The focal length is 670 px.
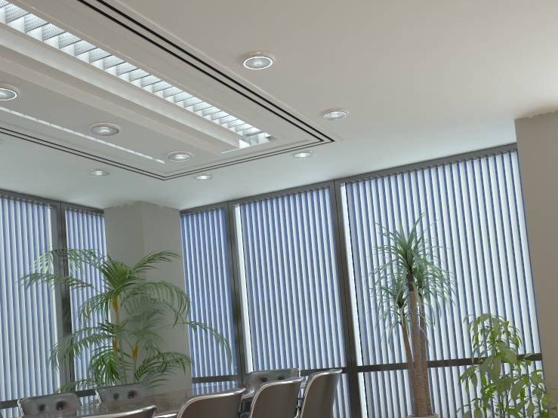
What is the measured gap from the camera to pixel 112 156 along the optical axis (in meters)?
6.54

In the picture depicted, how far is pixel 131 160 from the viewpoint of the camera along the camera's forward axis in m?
6.72

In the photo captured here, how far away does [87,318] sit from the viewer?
24.7ft

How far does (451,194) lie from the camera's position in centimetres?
754

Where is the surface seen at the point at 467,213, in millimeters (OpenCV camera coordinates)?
(2107, 46, 7430)

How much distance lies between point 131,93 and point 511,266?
4409 mm

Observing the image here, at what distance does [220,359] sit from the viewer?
8.66 m

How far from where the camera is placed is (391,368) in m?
7.48

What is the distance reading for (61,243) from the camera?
7978 millimetres

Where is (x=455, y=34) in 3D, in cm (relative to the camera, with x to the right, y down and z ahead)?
(117, -115, 453)

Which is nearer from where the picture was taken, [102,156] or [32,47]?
[32,47]

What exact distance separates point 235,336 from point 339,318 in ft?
4.71

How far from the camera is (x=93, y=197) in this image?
8.05 m

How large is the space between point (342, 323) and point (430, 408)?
5.63 feet

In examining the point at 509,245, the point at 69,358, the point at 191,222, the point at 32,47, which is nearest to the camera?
the point at 32,47

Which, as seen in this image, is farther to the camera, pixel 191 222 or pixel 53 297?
pixel 191 222

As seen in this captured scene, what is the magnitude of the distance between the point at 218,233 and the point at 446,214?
3.10 m

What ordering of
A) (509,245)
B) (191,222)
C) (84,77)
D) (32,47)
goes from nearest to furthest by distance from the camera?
(32,47), (84,77), (509,245), (191,222)

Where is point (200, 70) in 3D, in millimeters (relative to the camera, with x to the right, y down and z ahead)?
(-539, -947, 4768)

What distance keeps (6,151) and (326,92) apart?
2.95 meters

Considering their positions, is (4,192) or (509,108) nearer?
(509,108)

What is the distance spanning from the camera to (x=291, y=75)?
16.3ft

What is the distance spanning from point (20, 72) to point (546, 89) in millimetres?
4081
